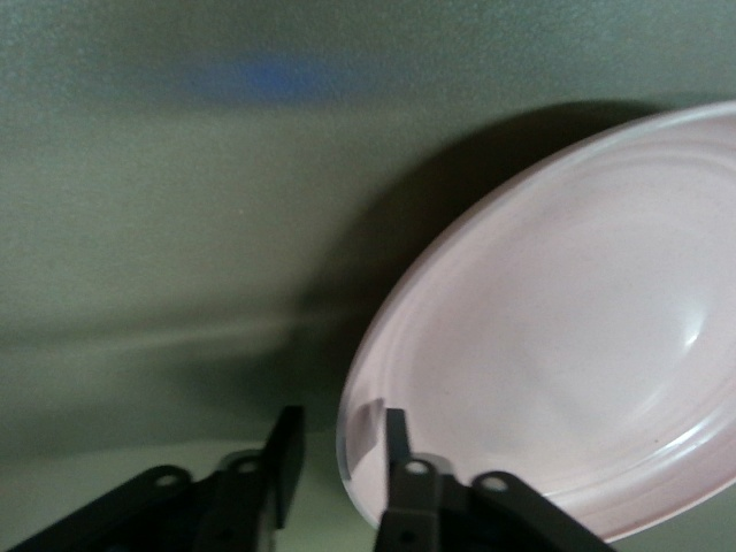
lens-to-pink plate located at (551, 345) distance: 162 millimeters
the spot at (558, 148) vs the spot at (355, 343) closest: The spot at (558, 148)
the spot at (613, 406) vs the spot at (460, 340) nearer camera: The spot at (460, 340)
